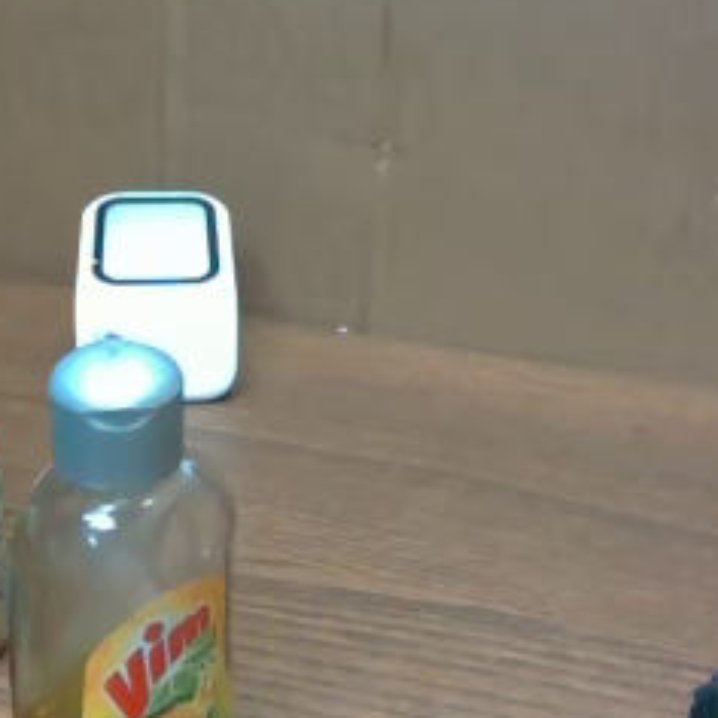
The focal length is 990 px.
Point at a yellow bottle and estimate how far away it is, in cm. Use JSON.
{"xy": [120, 558], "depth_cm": 22.8}
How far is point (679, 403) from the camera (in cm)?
56.5
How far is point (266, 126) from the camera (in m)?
0.631
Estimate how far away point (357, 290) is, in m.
0.648
